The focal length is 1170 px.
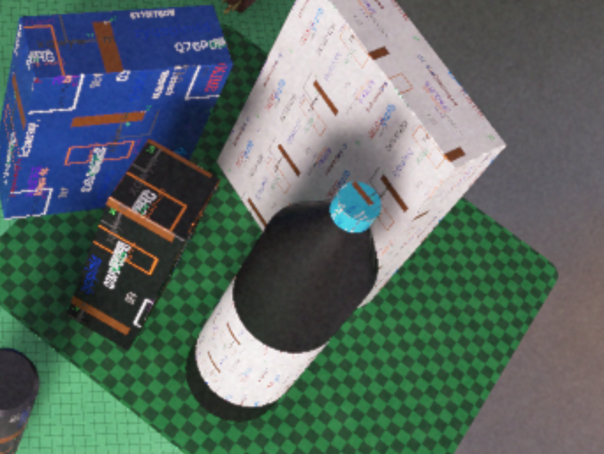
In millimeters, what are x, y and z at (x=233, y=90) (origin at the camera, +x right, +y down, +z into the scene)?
(-69, -138, 1180)

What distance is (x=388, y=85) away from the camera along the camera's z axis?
87.5 centimetres

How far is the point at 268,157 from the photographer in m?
1.051

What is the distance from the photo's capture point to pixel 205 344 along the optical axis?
95.9 centimetres

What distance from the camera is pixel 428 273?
1149 mm

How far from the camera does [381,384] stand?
42.29 inches

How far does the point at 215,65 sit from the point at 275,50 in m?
0.084

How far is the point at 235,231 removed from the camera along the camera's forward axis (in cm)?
110.1

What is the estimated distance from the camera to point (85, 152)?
96.6cm

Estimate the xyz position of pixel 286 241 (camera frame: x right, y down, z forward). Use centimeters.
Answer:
(-1.1, 1.0, 81.1)

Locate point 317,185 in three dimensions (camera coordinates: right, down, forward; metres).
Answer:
(0.013, -0.036, 1.004)

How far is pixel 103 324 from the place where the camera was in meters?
0.990

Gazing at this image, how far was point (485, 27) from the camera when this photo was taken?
2224 mm
